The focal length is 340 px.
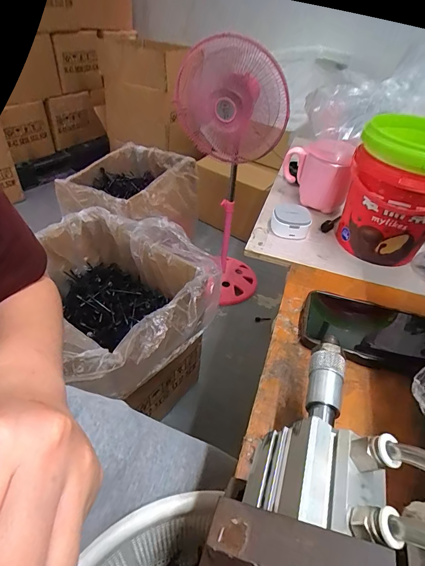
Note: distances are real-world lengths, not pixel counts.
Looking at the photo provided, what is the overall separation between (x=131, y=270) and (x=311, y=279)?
653 mm

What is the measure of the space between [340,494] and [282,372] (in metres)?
0.159

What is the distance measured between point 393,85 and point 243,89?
0.379 metres

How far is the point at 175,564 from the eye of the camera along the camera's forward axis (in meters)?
0.422

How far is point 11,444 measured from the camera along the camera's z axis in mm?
117

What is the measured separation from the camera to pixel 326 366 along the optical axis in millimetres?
229

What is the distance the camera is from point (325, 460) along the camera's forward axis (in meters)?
0.163

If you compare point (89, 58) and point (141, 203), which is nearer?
point (141, 203)

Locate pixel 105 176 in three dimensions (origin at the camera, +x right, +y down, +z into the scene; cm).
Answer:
(-41.1, -40.9, 129.7)

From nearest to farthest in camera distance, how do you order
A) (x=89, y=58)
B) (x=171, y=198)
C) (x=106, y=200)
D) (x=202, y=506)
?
(x=202, y=506) < (x=106, y=200) < (x=171, y=198) < (x=89, y=58)

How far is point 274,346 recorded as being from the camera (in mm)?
330

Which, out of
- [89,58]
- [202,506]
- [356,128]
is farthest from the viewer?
[89,58]

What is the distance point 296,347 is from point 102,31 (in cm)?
236.1

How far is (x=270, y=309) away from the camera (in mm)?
1355

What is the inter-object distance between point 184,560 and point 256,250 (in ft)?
1.326

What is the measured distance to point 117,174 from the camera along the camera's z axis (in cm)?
131.0

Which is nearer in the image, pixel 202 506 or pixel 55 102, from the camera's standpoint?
pixel 202 506

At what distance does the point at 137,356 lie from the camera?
24.52 inches

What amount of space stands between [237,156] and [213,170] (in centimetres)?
48.4

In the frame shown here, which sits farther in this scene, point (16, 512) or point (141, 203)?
point (141, 203)

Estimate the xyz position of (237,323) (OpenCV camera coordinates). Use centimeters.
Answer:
(9.4, 15.6, 128.8)

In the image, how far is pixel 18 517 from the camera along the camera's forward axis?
0.350ft

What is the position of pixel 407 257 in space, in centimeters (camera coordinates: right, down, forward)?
(25.0, -3.2, 43.1)
